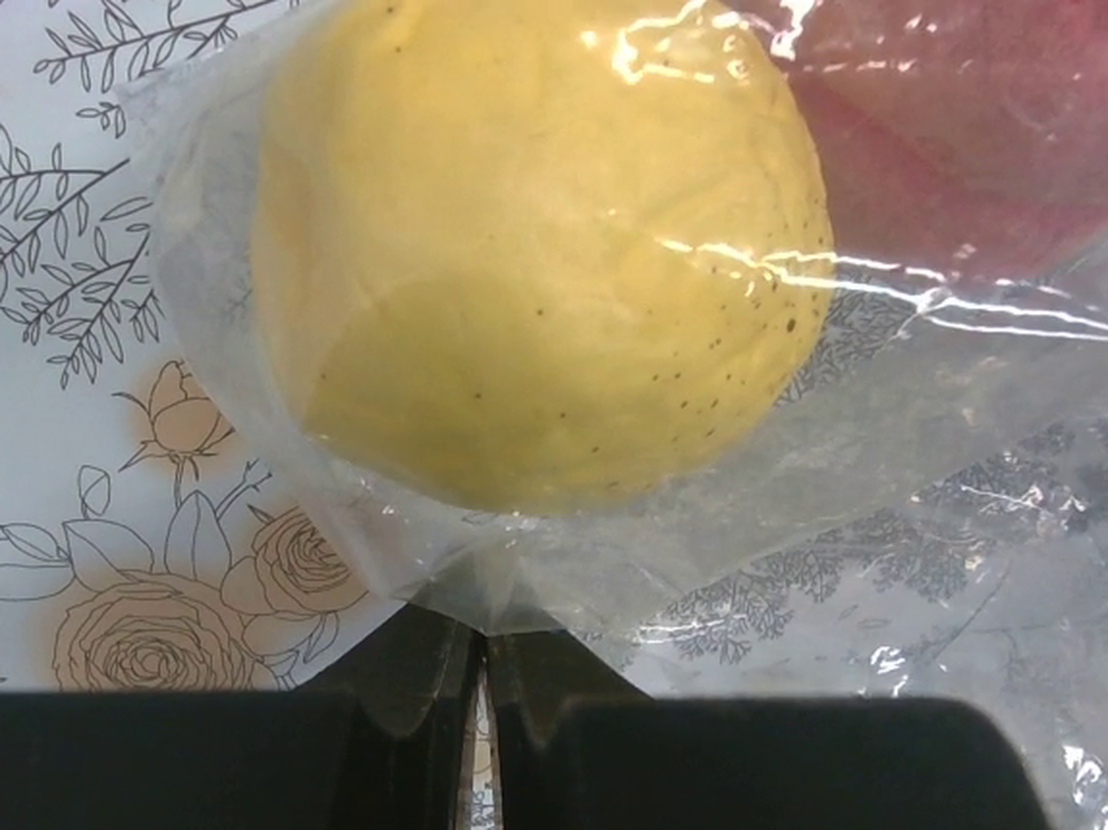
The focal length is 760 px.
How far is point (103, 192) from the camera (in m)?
0.12
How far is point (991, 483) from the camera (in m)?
0.19
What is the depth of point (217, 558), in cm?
15.3
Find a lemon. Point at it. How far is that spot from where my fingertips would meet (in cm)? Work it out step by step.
Where the fingertips would meet: at (481, 562), depth ≈ 14.9 cm
Lemon: at (539, 246), depth ≈ 9.0 cm
Ahead = object depth − fingertip depth = 9.0 − 14.9 = -5.9 cm
Right of the fingertips ≈ 0.7 cm
Down from the fingertips ≈ -4.5 cm
Total distance = √(ahead² + right² + down²) = √((-5.9)² + 0.7² + (-4.5)²) = 7.5 cm
